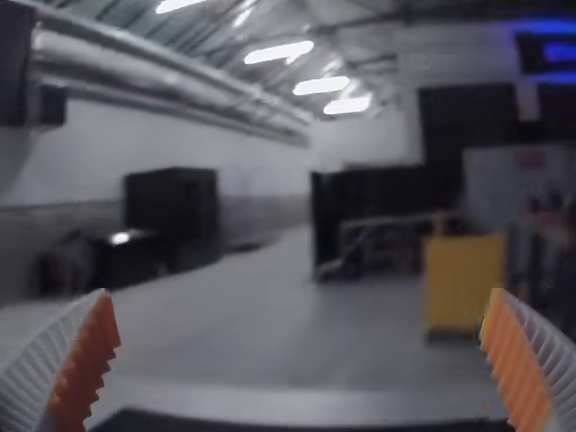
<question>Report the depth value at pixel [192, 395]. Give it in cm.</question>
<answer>134.6</answer>
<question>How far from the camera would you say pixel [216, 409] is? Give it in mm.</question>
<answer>1231</answer>
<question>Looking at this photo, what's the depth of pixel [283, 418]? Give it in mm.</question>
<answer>1151</answer>
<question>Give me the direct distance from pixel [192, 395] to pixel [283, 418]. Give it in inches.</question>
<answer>13.1</answer>
